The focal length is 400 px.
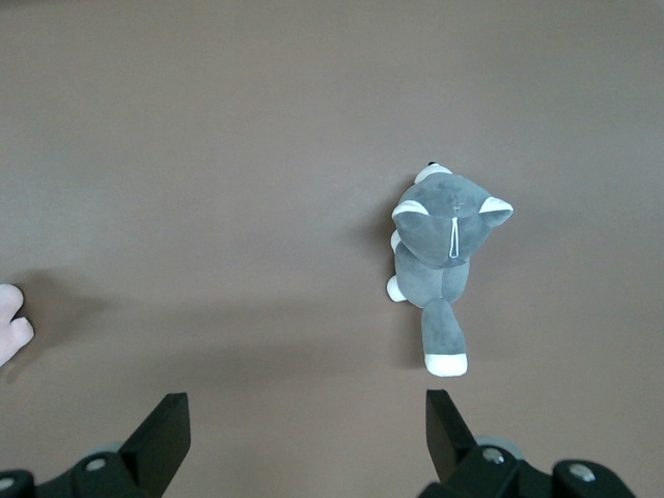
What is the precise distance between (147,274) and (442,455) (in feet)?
1.88

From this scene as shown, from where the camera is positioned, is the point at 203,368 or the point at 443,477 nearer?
the point at 443,477

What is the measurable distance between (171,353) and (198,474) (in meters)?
0.20

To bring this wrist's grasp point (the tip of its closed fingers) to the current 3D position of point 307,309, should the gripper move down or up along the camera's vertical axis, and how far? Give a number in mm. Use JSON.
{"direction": "down", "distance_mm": 30}

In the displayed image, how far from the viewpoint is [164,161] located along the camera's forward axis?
0.60 metres

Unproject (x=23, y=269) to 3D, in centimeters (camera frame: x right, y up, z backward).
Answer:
(-47.1, -2.8, -60.2)

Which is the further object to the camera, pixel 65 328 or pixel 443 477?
pixel 65 328

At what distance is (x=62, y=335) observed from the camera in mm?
607

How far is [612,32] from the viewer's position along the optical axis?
603mm

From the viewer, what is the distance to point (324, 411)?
0.62 metres

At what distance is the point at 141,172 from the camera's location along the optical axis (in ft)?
1.97

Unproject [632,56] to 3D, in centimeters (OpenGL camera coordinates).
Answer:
(45.2, 29.5, -60.4)

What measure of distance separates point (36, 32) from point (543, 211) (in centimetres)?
80.5

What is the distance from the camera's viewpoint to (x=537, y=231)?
2.006 ft

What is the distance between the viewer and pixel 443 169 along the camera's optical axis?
51.8 centimetres

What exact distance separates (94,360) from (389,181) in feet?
1.73

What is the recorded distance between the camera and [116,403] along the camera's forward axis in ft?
2.01

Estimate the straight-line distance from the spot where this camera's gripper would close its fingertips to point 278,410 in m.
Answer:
0.49

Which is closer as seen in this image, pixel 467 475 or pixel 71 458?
pixel 467 475

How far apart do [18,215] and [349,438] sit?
0.61 metres

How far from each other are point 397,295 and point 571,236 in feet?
0.93

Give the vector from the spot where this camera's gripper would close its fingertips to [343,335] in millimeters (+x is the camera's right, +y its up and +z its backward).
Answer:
(25, -70, -450)

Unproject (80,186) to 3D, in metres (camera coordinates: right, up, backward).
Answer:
(-0.382, 0.097, -0.599)

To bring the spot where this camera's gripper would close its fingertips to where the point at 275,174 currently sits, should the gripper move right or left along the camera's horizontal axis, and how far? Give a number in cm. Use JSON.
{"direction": "left", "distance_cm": 7.8}

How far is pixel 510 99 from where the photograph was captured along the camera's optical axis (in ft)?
1.98
